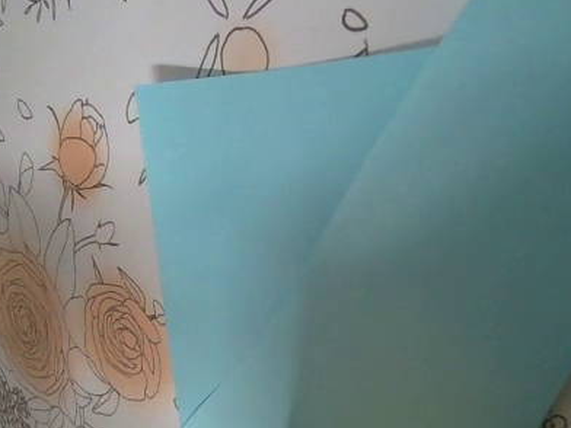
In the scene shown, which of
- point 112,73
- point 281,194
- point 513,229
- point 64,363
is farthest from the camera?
point 64,363

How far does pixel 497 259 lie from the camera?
2.54 inches

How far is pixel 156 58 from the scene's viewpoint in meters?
0.095

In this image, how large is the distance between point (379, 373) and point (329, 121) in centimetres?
3.5

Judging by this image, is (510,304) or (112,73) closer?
(510,304)

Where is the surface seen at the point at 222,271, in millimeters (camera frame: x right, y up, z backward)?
(-10, -10, -94)

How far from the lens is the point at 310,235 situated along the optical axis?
0.266 feet

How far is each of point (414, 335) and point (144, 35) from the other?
0.064 meters

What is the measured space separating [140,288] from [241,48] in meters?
0.051

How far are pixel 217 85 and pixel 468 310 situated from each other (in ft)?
0.159

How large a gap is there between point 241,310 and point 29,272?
0.233ft

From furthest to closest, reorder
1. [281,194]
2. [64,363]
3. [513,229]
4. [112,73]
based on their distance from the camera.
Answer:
1. [64,363]
2. [112,73]
3. [281,194]
4. [513,229]

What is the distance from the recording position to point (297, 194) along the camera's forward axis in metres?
0.081

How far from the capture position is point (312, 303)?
0.083 meters

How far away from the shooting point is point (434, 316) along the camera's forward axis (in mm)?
71

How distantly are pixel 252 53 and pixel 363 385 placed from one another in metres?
0.050

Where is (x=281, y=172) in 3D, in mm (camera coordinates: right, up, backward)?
(-1, 6, -82)

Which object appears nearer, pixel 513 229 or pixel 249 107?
pixel 513 229

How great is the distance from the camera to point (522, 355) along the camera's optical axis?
2.52 inches

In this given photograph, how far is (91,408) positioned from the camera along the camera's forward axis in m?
0.130

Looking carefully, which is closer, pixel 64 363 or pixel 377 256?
pixel 377 256

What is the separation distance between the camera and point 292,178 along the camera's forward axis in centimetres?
8.1

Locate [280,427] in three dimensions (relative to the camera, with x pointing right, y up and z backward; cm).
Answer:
(-0.1, -3.5, -9.2)
